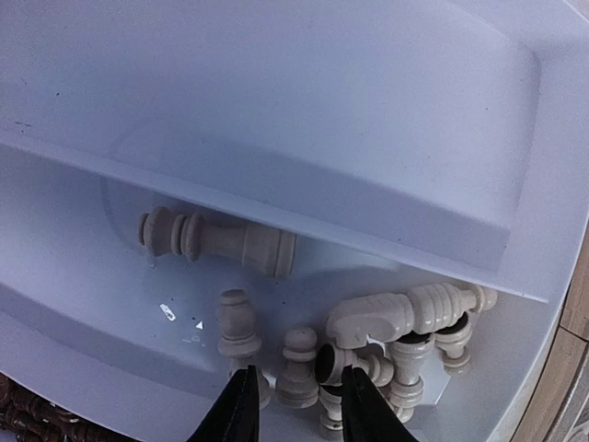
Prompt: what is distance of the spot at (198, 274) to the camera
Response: 10.4 cm

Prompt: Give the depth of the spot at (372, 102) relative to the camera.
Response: 10.1 cm

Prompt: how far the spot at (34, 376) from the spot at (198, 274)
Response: 7.9 cm

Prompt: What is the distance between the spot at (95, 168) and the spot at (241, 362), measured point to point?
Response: 8.5 cm

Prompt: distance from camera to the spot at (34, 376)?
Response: 8.4 cm

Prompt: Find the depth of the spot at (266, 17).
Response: 9.4 cm

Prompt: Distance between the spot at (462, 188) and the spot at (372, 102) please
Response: 4.5 cm

